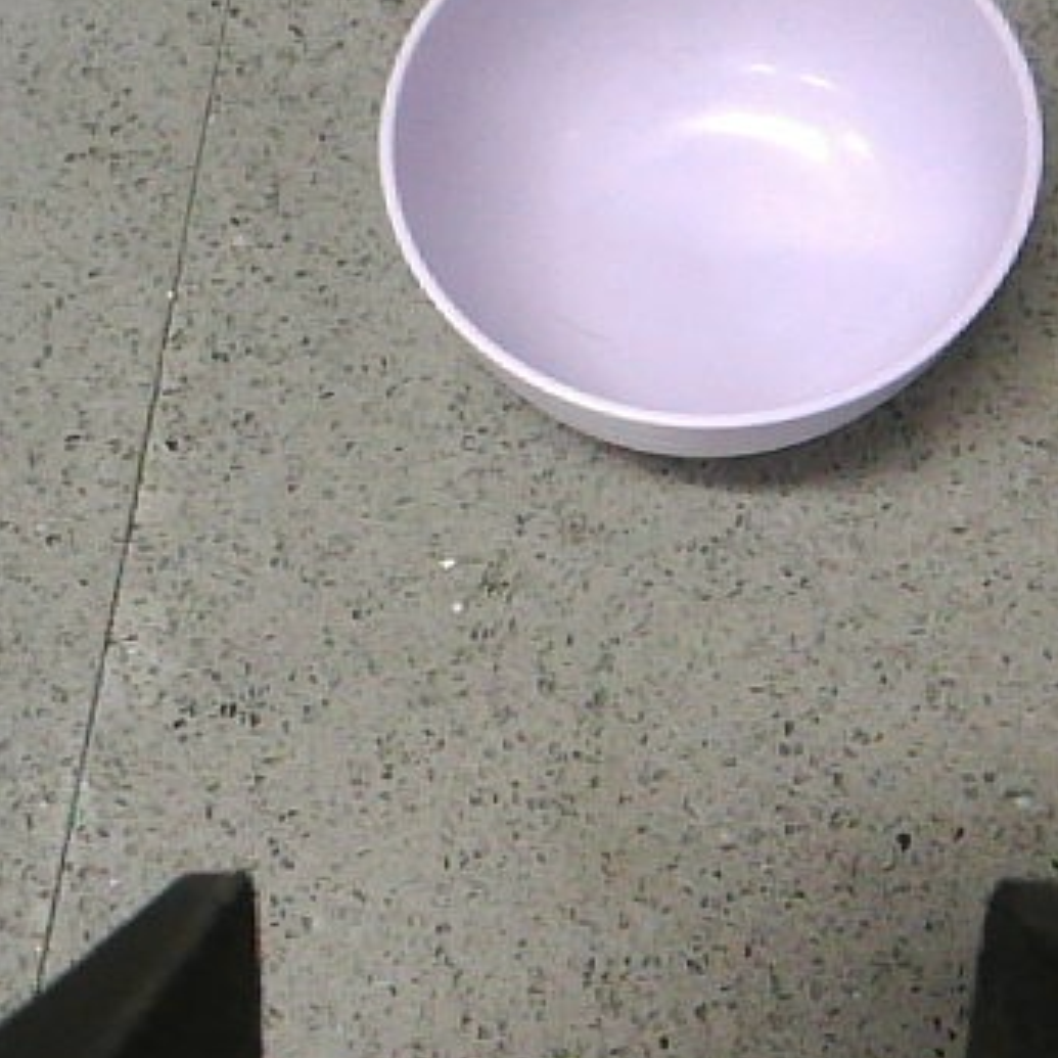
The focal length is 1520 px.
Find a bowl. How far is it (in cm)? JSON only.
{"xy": [713, 167], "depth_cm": 36.1}
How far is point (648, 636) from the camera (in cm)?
33.4
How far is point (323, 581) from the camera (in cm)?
34.1
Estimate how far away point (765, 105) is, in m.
0.359
